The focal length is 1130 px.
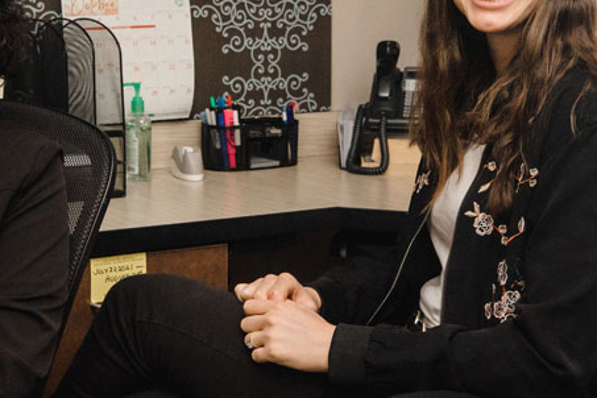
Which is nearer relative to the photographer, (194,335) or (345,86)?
(194,335)

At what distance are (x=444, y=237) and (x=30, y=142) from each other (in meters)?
0.57

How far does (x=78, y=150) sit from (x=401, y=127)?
1207 millimetres

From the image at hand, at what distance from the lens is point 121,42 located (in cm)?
242

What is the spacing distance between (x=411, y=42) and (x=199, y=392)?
1618 millimetres

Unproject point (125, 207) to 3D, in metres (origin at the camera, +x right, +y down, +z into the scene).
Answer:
(-0.31, 0.02, 2.01)

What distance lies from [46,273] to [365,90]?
1590mm

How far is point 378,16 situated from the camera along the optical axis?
281 centimetres

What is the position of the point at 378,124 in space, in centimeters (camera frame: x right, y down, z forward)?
(17, -16, 251)

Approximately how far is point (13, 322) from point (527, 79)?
2.27 feet

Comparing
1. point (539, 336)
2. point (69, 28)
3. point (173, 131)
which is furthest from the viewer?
point (173, 131)

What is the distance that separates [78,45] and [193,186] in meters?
0.37

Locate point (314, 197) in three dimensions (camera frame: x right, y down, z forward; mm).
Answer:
(29, -4, 2185)

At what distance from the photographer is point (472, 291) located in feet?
4.69

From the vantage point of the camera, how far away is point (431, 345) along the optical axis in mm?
1345

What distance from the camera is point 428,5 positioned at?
1661 mm

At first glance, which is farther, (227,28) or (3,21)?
(227,28)

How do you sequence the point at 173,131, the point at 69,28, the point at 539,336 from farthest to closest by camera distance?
the point at 173,131 → the point at 69,28 → the point at 539,336

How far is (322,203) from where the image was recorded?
211 centimetres

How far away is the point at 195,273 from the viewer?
6.33 feet

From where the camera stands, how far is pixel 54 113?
1.48 meters

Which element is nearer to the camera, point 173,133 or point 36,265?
point 36,265

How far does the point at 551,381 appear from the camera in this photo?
1296mm
